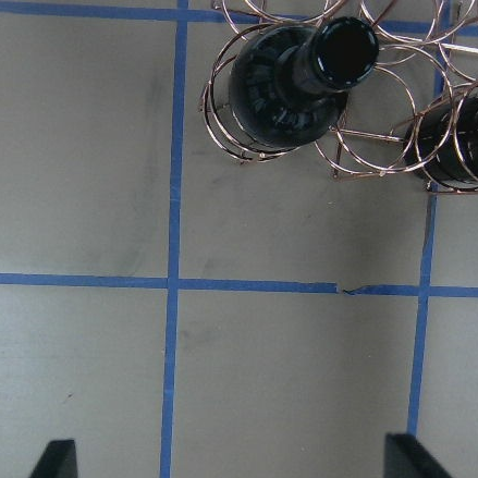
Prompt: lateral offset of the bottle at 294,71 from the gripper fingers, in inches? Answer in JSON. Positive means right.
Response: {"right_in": 1.5}

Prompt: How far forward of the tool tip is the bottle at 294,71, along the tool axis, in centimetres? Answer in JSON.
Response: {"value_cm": 9.1}

